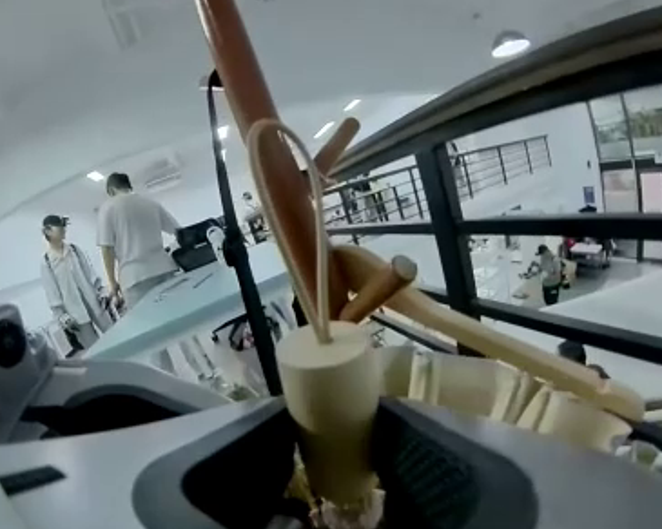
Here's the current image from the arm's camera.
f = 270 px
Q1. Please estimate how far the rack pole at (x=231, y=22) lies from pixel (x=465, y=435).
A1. Straight-line distance, the rack pole at (x=231, y=22) to pixel (x=465, y=435): 0.9 ft.

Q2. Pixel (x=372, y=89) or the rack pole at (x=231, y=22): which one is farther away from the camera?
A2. Between pixel (x=372, y=89) and the rack pole at (x=231, y=22), the one lying at greater depth is pixel (x=372, y=89).

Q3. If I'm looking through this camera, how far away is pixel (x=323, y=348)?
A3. The range from the camera to pixel (x=323, y=348) is 0.3 ft.

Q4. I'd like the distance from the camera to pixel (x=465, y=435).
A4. Pixel (x=465, y=435) sits 0.2 ft from the camera.

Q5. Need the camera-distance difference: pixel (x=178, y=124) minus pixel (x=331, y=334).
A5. Pixel (x=178, y=124) is farther from the camera than pixel (x=331, y=334) by 8.7 ft.

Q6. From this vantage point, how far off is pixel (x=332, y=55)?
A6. From the lens, pixel (x=332, y=55) is about 9.2 ft away.

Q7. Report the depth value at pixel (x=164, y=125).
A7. Looking through the camera, pixel (x=164, y=125) is about 8.8 ft away.

